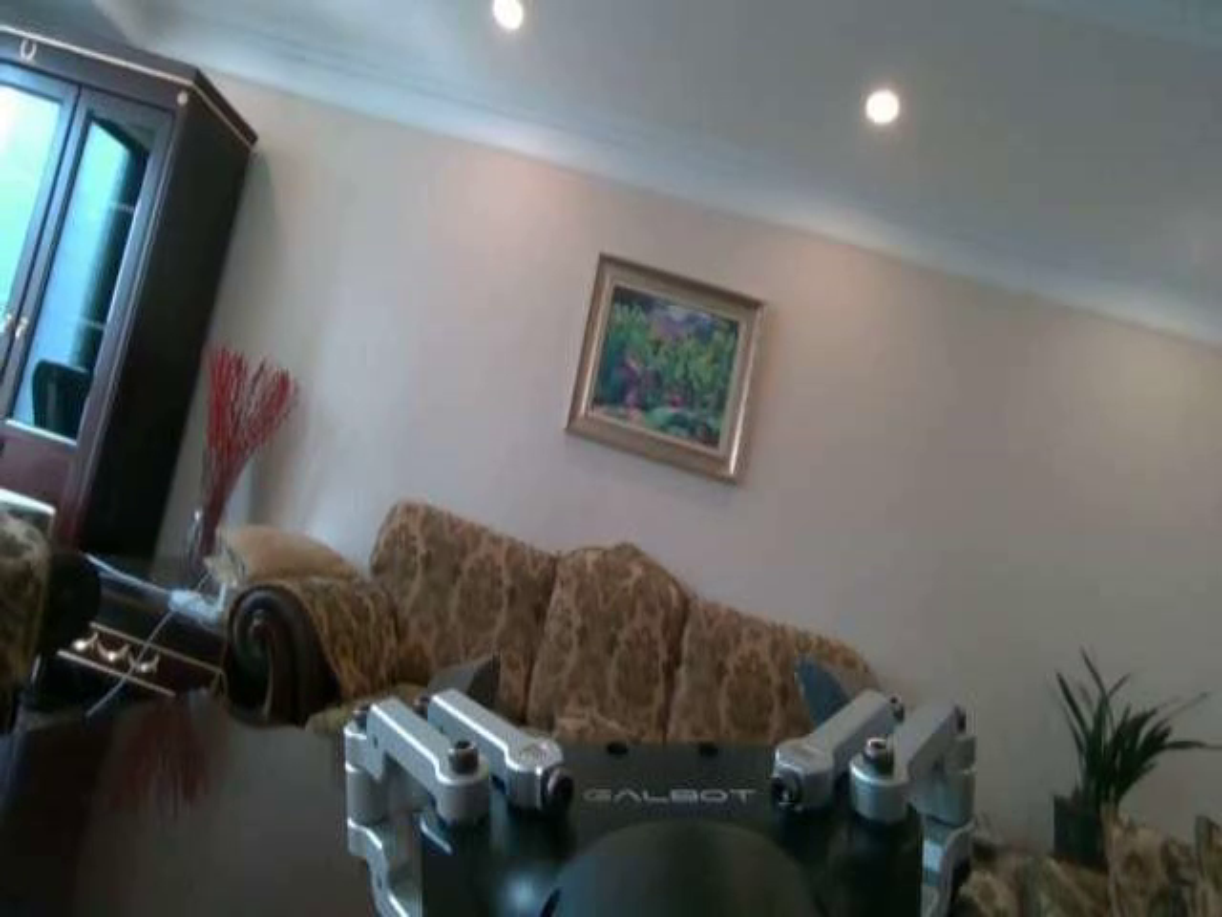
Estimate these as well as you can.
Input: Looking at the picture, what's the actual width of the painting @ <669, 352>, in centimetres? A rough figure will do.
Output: Around 78 cm.
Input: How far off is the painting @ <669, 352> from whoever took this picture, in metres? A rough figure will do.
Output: Around 2.89 m.
